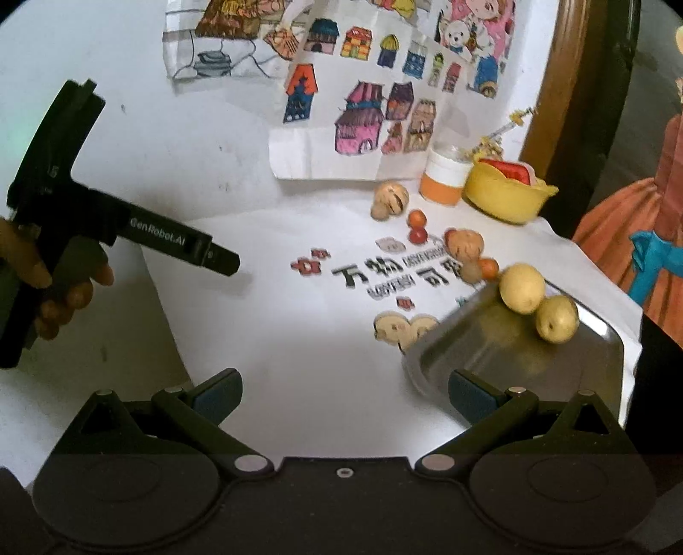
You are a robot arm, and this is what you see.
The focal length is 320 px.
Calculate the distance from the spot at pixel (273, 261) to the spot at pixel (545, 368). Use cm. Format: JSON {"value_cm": 29.5}
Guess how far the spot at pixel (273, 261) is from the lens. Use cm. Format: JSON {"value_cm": 31.9}
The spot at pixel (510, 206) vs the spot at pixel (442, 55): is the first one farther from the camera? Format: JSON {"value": true}
